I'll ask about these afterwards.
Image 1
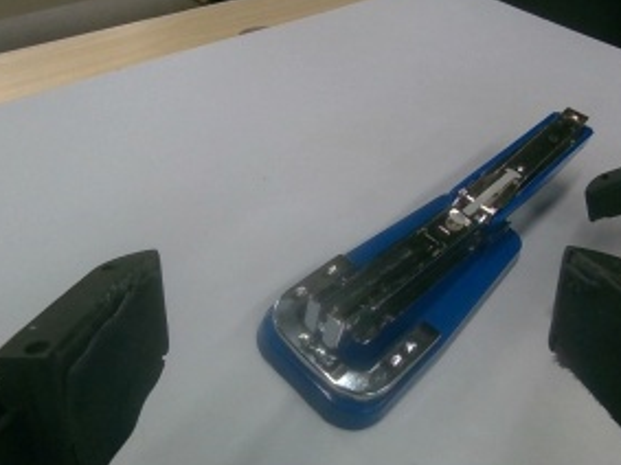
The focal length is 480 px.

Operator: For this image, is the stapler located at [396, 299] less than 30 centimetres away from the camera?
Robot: yes
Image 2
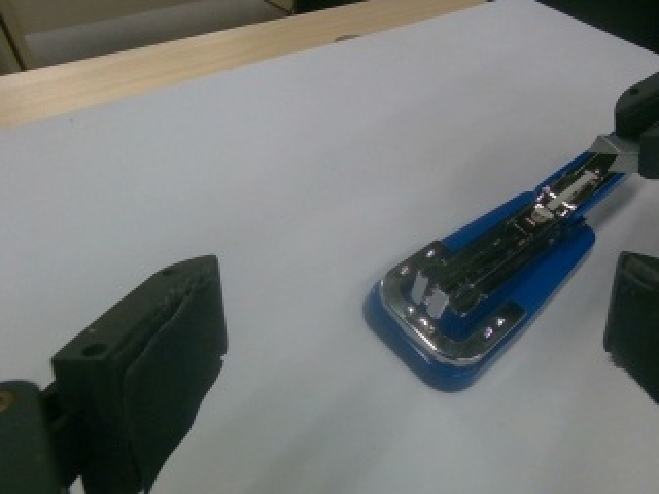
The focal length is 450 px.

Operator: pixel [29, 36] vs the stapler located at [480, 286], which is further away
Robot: pixel [29, 36]
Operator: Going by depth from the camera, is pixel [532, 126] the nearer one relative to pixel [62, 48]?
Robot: yes
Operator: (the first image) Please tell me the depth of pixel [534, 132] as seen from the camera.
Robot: 25.7 centimetres
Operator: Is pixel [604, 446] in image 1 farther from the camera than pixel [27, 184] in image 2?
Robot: no
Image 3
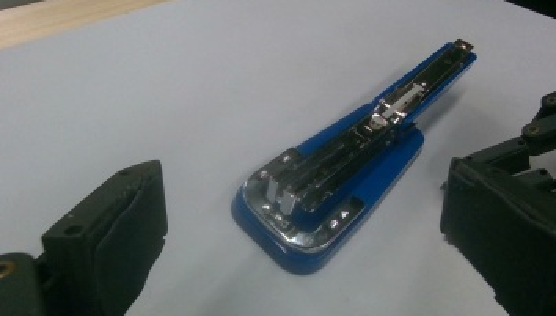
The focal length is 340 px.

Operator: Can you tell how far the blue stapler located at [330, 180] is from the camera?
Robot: 16.8 centimetres
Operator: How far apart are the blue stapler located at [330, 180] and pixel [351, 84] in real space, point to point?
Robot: 13.2 centimetres
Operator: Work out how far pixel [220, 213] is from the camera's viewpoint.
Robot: 18.0 centimetres
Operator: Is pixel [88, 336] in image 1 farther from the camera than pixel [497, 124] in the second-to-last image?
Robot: no
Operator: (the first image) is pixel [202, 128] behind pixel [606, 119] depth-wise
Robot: no
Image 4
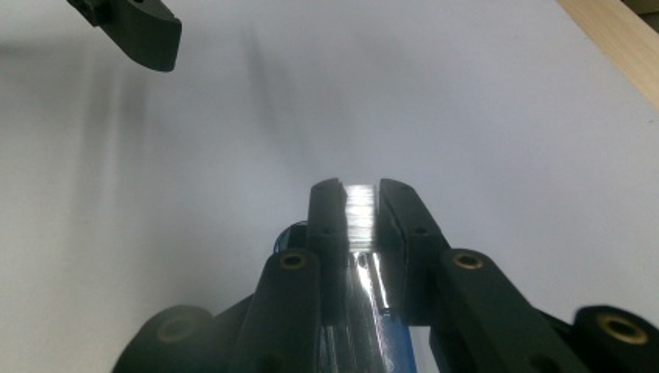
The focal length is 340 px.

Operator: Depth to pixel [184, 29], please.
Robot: 27.4 centimetres
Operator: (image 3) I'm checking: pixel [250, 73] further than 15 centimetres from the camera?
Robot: yes
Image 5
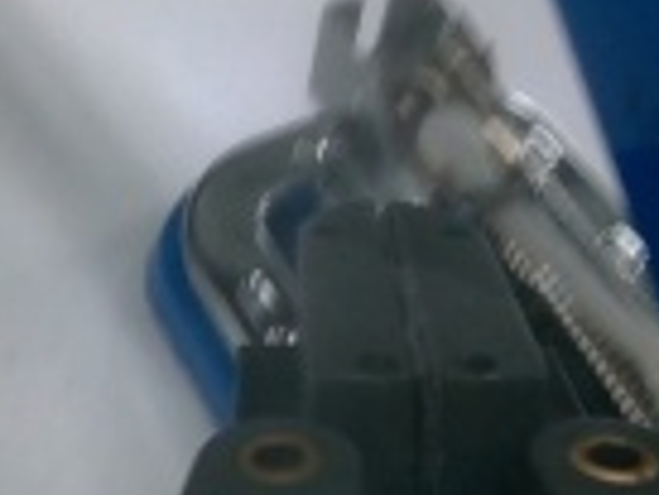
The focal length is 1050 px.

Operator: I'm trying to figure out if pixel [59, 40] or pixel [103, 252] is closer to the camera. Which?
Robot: pixel [103, 252]
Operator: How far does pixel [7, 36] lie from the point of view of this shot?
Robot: 16.1 centimetres
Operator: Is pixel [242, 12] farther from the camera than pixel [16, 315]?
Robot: yes
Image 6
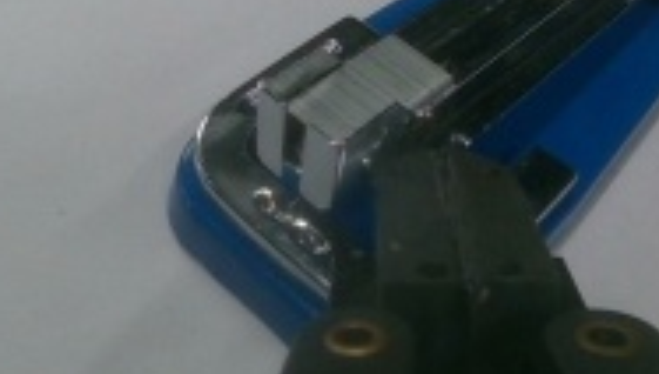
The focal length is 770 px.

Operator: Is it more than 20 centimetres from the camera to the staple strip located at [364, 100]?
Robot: no
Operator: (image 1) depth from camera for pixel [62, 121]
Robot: 26.8 centimetres
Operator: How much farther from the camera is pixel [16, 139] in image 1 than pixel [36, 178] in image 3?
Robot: 7.5 centimetres
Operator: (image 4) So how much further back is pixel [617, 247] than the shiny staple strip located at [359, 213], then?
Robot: 8.3 centimetres
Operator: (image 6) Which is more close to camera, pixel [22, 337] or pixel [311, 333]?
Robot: pixel [311, 333]
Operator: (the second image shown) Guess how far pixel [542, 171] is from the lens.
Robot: 28.2 centimetres
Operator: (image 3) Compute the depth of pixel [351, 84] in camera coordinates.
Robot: 27.5 centimetres
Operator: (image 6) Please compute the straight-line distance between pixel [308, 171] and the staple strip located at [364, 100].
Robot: 1.1 centimetres
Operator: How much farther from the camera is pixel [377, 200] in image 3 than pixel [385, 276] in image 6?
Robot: 11.1 centimetres
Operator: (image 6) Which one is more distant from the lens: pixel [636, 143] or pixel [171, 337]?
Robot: pixel [636, 143]
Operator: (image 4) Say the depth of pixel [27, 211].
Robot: 18.4 centimetres
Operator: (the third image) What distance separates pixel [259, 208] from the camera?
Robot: 16.6 centimetres
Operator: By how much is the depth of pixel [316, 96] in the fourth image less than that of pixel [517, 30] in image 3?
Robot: 16.0 centimetres
